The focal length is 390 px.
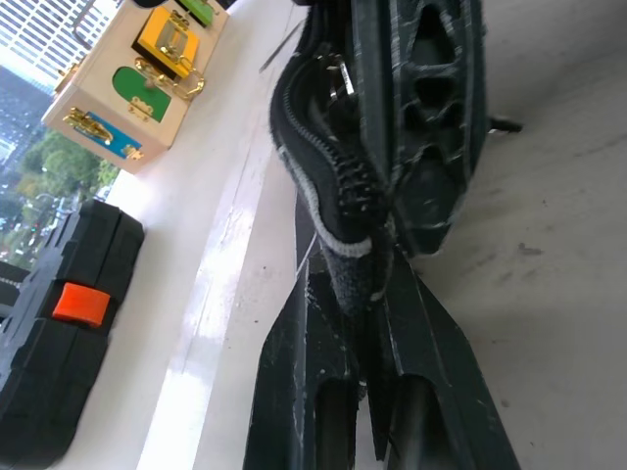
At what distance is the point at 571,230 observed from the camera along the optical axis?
0.386 ft

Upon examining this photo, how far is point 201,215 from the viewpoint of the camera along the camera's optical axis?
1.029 feet

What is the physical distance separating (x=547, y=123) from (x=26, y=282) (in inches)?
16.37

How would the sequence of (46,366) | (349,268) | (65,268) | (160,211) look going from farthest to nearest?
(160,211) → (65,268) → (46,366) → (349,268)

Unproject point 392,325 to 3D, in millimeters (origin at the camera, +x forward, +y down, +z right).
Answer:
(64, 14, 13)

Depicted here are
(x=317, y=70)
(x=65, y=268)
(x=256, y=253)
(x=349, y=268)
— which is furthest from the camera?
(x=65, y=268)

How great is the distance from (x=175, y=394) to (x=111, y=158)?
375mm

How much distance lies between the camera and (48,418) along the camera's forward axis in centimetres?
27.0

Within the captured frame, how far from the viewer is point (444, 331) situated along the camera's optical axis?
6.5 cm

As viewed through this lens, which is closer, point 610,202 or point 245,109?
point 610,202

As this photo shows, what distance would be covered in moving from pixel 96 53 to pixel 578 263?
1.572 feet

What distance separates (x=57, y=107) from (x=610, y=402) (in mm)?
517

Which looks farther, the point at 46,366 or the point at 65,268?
the point at 65,268

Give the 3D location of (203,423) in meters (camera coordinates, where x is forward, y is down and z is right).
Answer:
(0.194, 0.092, -0.056)

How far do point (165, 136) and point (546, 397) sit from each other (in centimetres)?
45.7

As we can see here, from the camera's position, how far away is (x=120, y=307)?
1.115ft

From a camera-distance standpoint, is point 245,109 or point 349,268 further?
point 245,109

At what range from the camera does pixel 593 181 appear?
12.0 centimetres

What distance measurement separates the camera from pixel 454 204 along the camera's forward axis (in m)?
0.09

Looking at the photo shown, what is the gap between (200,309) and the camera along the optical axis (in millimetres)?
247

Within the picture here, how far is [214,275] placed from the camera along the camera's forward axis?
0.26 metres

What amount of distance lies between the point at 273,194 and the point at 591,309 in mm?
185

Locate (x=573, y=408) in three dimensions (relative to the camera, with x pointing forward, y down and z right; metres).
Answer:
(0.097, 0.042, 0.065)
